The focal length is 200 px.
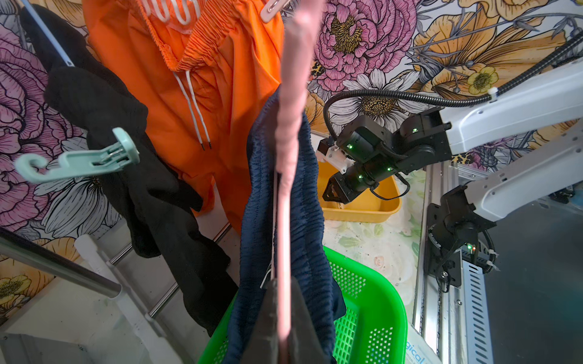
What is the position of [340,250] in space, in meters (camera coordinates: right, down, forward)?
(0.134, 0.169, 0.495)

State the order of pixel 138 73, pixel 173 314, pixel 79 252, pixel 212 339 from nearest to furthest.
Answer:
pixel 212 339, pixel 138 73, pixel 173 314, pixel 79 252

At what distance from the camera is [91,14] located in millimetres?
325

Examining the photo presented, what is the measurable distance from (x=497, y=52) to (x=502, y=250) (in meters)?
0.44

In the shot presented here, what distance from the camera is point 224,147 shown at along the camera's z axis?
17.76 inches

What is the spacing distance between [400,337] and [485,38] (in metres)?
0.63

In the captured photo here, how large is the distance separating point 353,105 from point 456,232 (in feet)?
1.57

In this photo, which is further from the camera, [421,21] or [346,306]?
[421,21]

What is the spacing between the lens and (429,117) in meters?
0.34

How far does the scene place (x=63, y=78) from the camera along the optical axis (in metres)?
0.14

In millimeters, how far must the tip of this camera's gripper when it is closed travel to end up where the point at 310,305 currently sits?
14

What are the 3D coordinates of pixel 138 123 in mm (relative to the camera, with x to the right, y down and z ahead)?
(-148, -50, 206)

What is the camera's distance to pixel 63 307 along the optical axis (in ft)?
1.40

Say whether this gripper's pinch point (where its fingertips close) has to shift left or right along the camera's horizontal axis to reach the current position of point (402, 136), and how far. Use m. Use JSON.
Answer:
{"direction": "right", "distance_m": 0.203}

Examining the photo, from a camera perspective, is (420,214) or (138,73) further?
(420,214)

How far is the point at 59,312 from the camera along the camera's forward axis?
420 millimetres

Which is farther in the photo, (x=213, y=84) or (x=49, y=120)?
(x=49, y=120)

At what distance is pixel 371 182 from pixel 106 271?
0.58 meters

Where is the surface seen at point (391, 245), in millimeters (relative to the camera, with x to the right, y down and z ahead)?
(262, 160, 503)

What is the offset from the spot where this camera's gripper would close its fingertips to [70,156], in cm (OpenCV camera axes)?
(-11.1, -6.0, 1.0)

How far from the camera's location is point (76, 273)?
0.31 m

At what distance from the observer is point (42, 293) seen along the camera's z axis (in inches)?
17.59

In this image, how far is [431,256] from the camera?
0.48 meters

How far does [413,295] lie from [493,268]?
0.21 m

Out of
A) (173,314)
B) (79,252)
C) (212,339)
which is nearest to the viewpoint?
(212,339)

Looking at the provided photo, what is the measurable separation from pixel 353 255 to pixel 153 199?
0.45 metres

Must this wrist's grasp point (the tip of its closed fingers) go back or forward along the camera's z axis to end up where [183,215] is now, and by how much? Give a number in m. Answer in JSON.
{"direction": "forward", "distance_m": 0.113}
